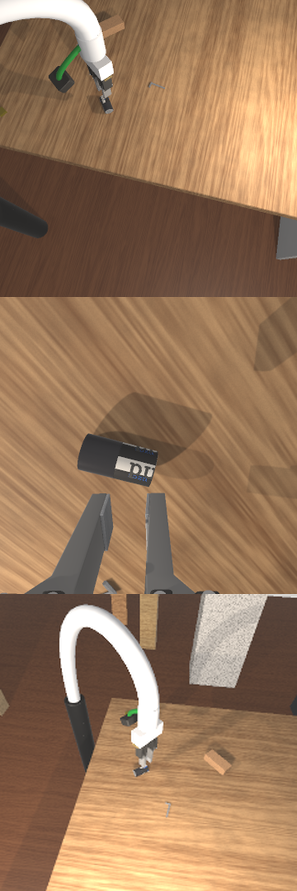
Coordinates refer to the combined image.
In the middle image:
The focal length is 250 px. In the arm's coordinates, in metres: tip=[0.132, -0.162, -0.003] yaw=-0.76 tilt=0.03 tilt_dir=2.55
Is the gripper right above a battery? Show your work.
Battery: at (117, 460)
Spot straight below the gripper: (136, 479)
Gap right in the picture ≈ -0.012 m
Gap up in the picture ≈ 0.014 m
Picture right, in the arm's axes = (cos(yaw), sin(yaw)) = (cos(-0.76), sin(-0.76)) = (0.725, -0.689)
Picture up, in the arm's axes = (-sin(yaw), cos(yaw)) = (0.689, 0.725)
Move = gap right · picture right + gap up · picture up = -0.012 · (0.725, -0.689) + 0.014 · (0.689, 0.725) = (0.001, 0.018) m
Target = tip + move = (0.132, -0.162) + (0.001, 0.018) = (0.133, -0.144) m
Distance to move = √(0.001² + 0.018²) = 0.018 m
Lined up (within 0.02 m)? 0.018 < 0.02, so yes
